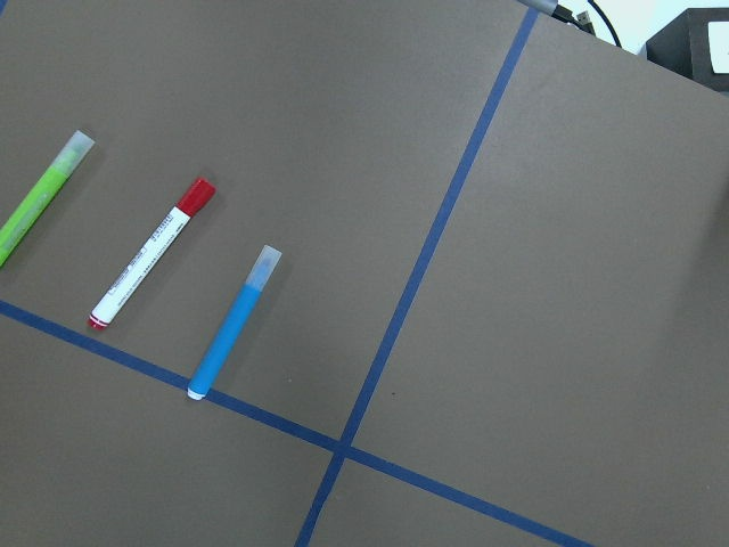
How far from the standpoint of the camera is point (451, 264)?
43.6 centimetres

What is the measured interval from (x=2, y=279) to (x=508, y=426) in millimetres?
424

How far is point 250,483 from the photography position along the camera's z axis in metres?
0.421

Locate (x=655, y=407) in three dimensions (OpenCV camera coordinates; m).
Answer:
(0.244, 0.114, 0.441)

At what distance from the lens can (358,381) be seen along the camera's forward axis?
0.429 metres

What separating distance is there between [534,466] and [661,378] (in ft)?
0.427

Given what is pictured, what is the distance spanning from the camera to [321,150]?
0.433 m

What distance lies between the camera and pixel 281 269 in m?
0.428

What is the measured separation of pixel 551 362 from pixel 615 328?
0.203ft

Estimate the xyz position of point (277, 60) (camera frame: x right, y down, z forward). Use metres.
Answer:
(-0.072, -0.174, 0.433)

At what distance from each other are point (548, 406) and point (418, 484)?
12.5cm

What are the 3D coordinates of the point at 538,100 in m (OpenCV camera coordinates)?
(0.146, -0.144, 0.443)

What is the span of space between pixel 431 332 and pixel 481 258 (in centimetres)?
7.4

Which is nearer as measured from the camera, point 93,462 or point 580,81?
point 93,462

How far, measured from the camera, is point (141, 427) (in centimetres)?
41.8

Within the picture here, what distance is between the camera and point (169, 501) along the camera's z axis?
417mm

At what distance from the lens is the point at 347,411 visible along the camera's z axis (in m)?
0.427

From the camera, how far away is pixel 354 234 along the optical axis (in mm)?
432

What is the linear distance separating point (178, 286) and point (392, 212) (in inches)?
7.23
